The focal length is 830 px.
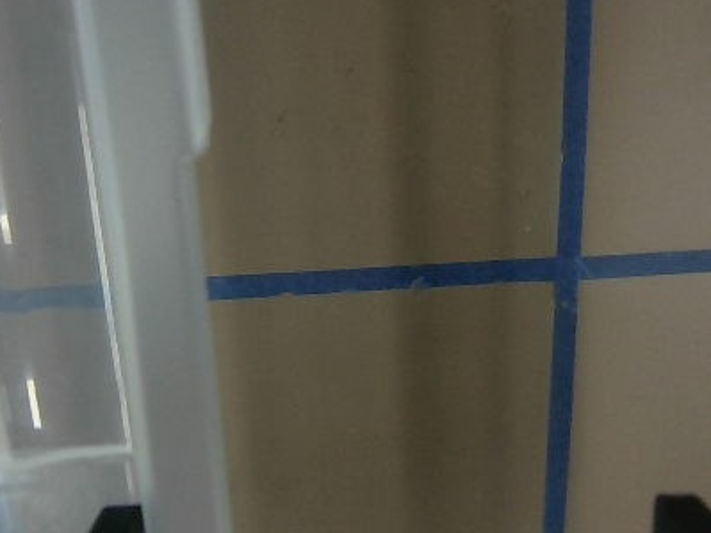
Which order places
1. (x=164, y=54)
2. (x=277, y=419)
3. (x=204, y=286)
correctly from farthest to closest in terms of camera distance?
(x=277, y=419) → (x=204, y=286) → (x=164, y=54)

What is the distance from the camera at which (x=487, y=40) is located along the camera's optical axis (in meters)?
0.308

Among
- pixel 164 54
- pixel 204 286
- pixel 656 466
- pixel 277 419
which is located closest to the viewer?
pixel 164 54

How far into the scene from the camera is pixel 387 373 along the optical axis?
13.74 inches

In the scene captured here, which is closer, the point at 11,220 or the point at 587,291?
the point at 11,220

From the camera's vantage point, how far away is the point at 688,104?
1.064 feet

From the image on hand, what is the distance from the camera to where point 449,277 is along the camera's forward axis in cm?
33.8

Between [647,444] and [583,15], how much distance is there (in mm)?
189

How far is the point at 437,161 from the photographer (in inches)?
12.66

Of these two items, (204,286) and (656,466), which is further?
(656,466)

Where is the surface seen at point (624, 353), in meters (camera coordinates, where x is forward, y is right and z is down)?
(0.357, 0.114, 0.037)

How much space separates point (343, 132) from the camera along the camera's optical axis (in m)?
0.314

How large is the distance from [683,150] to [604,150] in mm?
32

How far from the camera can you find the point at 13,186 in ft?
1.011

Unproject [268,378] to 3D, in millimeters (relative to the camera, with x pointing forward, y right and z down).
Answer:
(344, -36, 46)

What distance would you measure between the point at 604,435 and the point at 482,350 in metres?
0.071

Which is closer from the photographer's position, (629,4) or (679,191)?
(629,4)

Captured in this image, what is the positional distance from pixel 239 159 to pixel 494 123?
0.099 metres

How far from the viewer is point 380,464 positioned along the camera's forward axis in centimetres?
36.3

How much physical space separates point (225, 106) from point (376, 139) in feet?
0.193

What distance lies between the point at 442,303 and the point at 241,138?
0.348ft

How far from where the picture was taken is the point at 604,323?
13.84 inches

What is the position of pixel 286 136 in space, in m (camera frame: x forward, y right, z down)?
(0.313, -0.026, -0.050)
